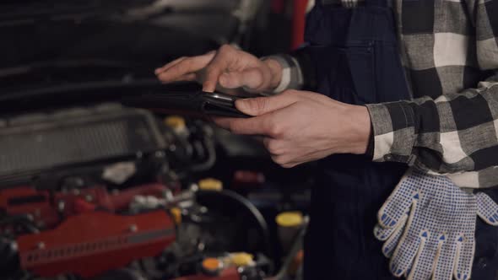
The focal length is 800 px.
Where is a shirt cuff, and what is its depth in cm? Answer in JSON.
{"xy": [392, 131], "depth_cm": 92.1}
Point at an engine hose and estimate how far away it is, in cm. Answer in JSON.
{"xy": [246, 207], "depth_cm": 134.8}
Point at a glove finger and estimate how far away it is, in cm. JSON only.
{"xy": [399, 201], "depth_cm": 100.2}
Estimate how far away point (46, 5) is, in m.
1.455
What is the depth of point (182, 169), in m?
1.480
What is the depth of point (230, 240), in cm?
135.1
